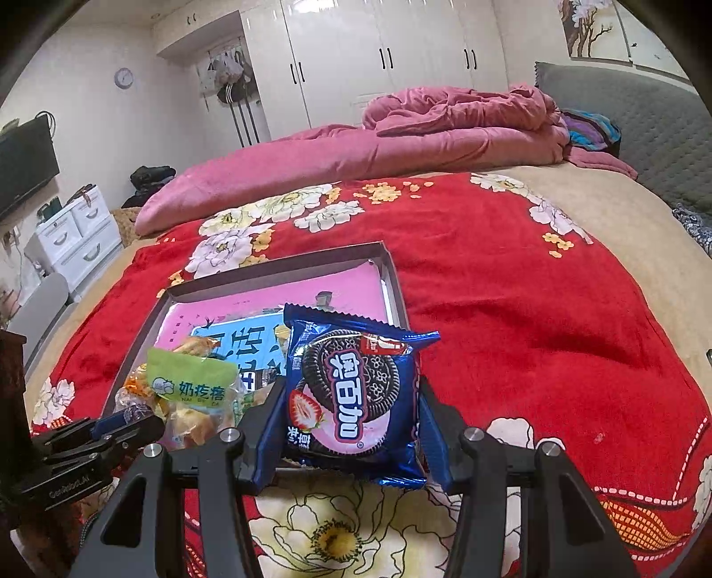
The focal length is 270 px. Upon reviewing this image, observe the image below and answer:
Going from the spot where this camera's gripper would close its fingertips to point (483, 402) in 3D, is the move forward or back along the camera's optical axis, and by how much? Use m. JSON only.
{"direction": "forward", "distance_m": 0.039}

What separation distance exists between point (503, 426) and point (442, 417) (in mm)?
96

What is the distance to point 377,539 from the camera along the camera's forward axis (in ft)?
0.383

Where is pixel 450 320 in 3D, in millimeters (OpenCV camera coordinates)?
(84, 8, 228)

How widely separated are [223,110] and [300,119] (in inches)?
48.72

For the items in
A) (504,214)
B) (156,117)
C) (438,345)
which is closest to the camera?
(438,345)

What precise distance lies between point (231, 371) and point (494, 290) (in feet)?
0.797

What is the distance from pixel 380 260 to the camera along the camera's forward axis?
0.955 feet

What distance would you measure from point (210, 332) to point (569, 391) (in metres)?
0.351

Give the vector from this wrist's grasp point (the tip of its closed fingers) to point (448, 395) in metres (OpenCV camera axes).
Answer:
(0.067, 0.023, 0.052)

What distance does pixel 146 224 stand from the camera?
65.9 centimetres

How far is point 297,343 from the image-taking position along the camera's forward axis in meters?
0.111

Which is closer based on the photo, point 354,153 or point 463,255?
point 463,255

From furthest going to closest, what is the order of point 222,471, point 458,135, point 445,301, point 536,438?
point 458,135 → point 445,301 → point 536,438 → point 222,471

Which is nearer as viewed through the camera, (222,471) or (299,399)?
(222,471)

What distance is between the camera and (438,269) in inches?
10.79

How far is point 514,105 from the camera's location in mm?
536

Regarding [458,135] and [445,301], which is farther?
[458,135]

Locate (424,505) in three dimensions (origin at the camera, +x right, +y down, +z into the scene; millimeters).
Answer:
(42, 115, 128)

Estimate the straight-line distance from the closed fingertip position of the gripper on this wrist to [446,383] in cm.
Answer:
9.1

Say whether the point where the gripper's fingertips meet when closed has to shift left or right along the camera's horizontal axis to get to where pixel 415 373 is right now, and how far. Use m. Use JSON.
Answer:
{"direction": "right", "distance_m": 0.023}

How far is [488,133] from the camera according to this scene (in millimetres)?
560

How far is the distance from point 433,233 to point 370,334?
0.250m

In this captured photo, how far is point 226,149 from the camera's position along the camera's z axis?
105.10 inches

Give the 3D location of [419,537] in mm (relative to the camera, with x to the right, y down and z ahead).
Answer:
(38, 129, 113)

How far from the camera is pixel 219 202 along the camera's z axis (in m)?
0.576

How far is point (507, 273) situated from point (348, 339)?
0.216 metres
